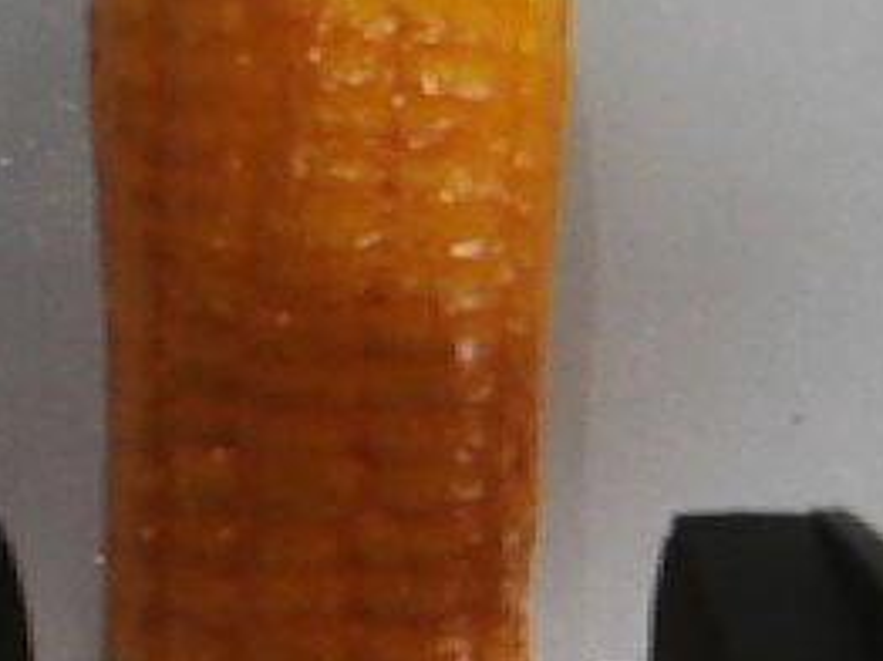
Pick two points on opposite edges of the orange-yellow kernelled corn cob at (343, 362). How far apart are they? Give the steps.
Real size ≈ 3.6 cm
Edge pixels: (109, 362), (540, 362)
Apparent size = 540 - 109 = 431 px
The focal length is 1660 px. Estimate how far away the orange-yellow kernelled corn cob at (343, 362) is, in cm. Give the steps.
Depth = focal length * real size / apparent size = 1660 * 3.6 / 431 = 13.9 cm
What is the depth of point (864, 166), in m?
0.180
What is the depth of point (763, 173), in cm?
17.9
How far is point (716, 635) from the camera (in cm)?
10.2
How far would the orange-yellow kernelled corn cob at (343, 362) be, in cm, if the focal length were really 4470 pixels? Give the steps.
Depth = focal length * real size / apparent size = 4470 * 3.6 / 431 = 37.3 cm
